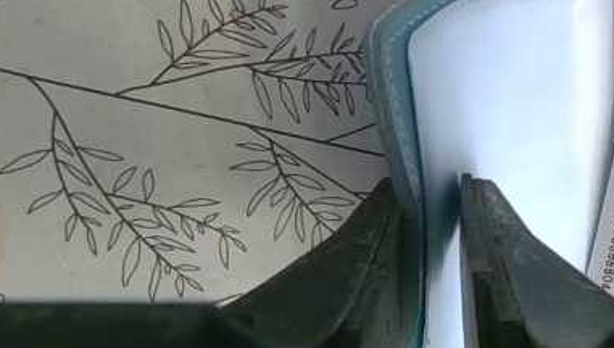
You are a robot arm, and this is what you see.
Of the two, the spot at (266, 289) and the spot at (66, 174), the one nearest the camera is the spot at (266, 289).
Of the two, the spot at (521, 195) and the spot at (361, 10), the one nearest the camera is the spot at (361, 10).
Looking through the camera, the spot at (311, 105) is about 14 cm away.
The spot at (487, 76) lies at roughly 14 cm from the camera.
